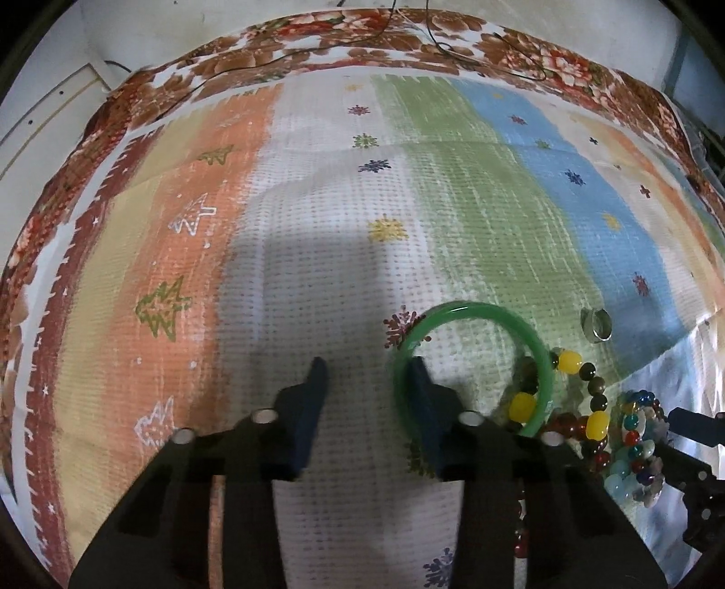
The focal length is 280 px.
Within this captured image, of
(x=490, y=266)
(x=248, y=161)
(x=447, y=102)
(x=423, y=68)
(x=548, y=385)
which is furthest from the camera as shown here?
(x=423, y=68)

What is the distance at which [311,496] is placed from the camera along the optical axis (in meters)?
0.091

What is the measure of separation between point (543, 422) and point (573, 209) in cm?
16.6

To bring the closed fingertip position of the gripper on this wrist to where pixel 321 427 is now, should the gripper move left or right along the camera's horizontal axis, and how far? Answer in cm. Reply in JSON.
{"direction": "left", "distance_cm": 1.9}

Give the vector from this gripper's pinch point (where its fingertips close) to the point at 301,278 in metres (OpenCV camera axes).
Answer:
(-0.033, -0.045, 0.008)

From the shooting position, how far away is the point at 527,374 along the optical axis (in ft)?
0.380

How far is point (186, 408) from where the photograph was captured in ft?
0.345

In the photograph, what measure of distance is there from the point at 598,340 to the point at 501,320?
7.1cm

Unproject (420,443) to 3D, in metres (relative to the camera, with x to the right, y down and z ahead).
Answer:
(0.022, 0.060, 0.103)

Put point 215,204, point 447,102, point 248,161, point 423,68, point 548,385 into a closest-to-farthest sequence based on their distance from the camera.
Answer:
1. point 548,385
2. point 215,204
3. point 248,161
4. point 447,102
5. point 423,68

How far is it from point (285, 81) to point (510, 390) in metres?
0.422

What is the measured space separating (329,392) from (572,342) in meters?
0.129

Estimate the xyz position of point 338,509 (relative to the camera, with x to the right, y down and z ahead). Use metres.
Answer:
(-0.012, 0.085, 0.088)

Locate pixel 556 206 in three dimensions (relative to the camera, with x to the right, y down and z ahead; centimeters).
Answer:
(14.4, -7.1, 16.8)

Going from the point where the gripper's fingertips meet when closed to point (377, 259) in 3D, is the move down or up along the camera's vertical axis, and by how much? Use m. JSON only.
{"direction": "up", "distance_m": 0.055}

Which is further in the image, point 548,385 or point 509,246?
point 509,246

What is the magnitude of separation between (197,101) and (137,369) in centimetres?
40.9

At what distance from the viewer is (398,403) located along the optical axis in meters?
0.112

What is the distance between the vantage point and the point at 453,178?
0.583 ft

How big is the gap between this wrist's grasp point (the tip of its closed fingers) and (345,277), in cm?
4.7

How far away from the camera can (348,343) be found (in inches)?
4.85

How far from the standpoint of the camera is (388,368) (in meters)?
0.119

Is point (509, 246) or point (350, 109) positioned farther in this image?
point (350, 109)

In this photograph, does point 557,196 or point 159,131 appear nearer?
point 557,196

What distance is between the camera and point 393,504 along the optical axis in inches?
3.54

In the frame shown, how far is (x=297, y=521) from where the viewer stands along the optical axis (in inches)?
3.33

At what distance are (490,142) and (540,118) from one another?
152mm
